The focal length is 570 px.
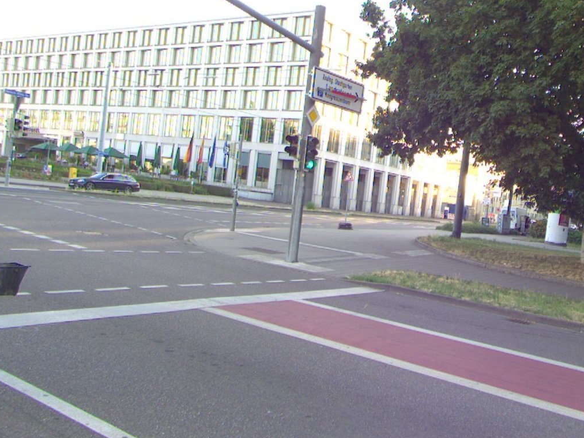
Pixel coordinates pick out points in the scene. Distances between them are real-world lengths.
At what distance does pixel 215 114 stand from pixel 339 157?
1781cm

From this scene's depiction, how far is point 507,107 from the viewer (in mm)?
12865

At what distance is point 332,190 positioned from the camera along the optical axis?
7525cm

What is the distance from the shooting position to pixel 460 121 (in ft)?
48.9

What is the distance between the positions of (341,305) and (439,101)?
8.52 metres

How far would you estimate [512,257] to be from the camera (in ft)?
62.9

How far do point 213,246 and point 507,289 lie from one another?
8484 millimetres

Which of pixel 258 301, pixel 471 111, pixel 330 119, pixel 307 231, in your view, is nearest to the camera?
pixel 258 301

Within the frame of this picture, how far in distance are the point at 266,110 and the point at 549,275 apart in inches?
2407

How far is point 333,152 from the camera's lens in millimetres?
74075

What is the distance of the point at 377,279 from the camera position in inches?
491

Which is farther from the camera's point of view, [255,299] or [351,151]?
[351,151]

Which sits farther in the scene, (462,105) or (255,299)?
(462,105)

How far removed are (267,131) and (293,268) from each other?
60.7 meters

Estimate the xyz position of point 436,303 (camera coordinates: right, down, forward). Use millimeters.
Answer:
(2836, 1601, 10881)

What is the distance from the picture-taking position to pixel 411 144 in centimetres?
1957

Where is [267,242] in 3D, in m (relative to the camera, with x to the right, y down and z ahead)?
(-0.76, 0.74, 19.23)

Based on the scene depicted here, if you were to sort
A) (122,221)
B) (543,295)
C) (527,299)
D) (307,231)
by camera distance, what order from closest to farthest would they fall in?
(527,299), (543,295), (122,221), (307,231)

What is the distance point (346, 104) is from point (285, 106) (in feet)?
189

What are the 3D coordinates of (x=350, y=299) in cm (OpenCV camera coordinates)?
(108, 139, 1027)

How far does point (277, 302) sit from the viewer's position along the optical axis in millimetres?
9086

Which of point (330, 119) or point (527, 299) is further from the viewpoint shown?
point (330, 119)

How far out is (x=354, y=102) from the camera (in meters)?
15.3
